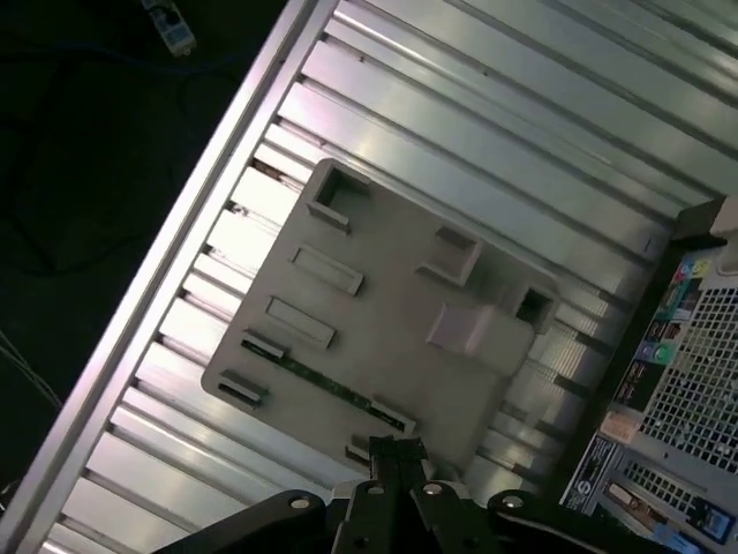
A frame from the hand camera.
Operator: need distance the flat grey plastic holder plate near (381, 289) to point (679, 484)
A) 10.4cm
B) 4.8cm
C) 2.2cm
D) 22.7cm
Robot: D
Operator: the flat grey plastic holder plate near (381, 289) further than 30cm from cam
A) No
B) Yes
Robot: B
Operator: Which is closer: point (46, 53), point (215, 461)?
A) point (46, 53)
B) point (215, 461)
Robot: B
